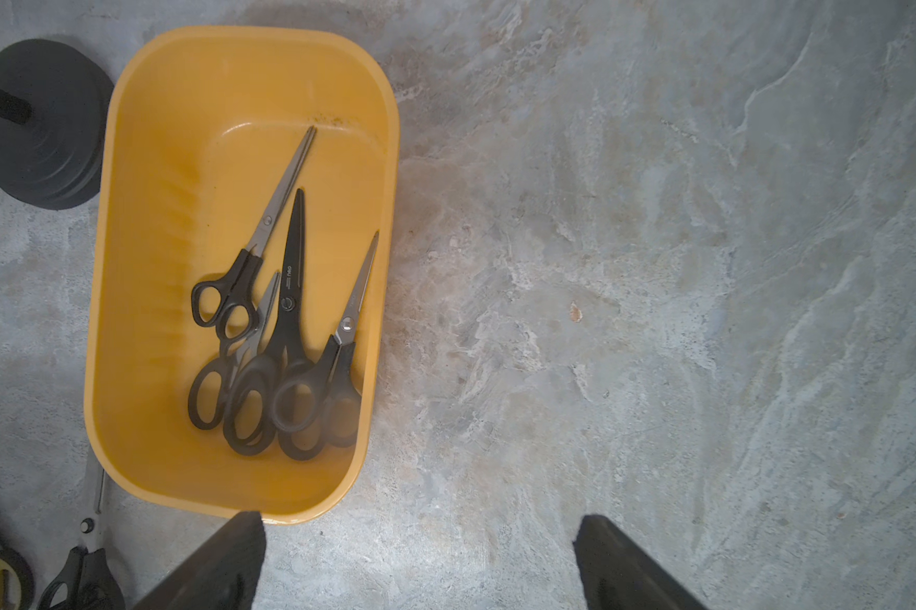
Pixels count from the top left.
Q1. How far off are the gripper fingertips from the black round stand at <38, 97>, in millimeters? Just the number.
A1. 382

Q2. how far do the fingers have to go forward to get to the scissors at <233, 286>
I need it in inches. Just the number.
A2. 7.0

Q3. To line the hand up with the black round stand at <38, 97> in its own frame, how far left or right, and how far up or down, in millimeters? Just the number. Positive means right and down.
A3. [-279, -114]

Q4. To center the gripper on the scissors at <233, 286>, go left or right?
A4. left

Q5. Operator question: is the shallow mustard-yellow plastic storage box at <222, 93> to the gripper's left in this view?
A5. yes

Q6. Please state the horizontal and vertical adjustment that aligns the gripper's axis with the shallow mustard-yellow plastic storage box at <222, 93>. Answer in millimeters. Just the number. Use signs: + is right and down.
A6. [-130, -113]

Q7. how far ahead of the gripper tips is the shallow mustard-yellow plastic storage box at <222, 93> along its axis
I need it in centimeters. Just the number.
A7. 20.6

